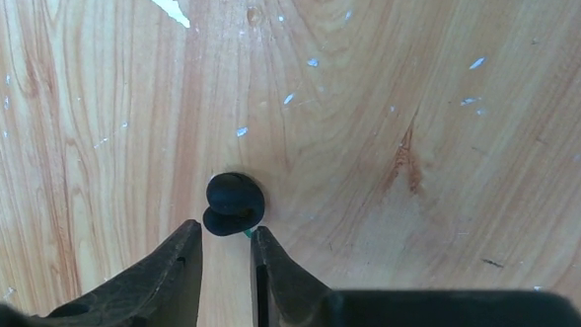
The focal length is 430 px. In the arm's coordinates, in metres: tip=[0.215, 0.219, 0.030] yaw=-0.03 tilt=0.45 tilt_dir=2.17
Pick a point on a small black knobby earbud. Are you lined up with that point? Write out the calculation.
Small black knobby earbud: at (233, 214)
Where the gripper would land: (233, 218)
Error right in the image ≈ -0.001 m
Error up in the image ≈ 0.000 m
Image right, in the arm's axes = (cos(yaw), sin(yaw)) = (cos(-0.03), sin(-0.03)) = (1.000, -0.030)
Image up, in the arm's axes = (-sin(yaw), cos(yaw)) = (0.030, 1.000)
Move = error right × image right + error up × image up = -0.001 × (1.000, -0.030) + 0.000 × (0.030, 1.000) = (-0.001, 0.000) m
Target = tip + move = (0.215, 0.219) + (-0.001, 0.000) = (0.214, 0.219) m
Length of the move = √((-0.001)² + 0.000²) = 0.001 m
Lined up (within 0.02 m)? 0.001 < 0.02, so yes
